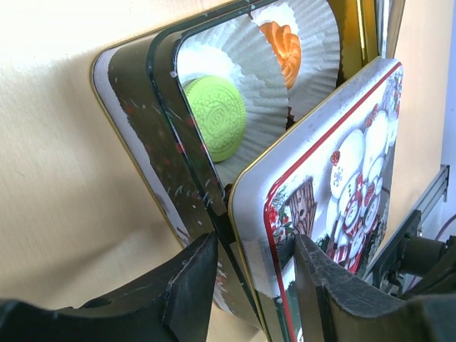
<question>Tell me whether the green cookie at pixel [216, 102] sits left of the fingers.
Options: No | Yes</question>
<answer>Yes</answer>
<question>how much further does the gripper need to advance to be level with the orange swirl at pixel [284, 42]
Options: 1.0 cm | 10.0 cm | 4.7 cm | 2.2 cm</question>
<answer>10.0 cm</answer>
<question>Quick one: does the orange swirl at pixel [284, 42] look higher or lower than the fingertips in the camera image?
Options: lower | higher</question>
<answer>higher</answer>
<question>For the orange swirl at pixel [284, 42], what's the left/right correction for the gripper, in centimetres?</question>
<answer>1.6 cm to the right</answer>
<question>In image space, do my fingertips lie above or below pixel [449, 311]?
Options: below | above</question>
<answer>above</answer>
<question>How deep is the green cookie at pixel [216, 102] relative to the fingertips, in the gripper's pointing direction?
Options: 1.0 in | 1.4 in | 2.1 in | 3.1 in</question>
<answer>2.1 in</answer>
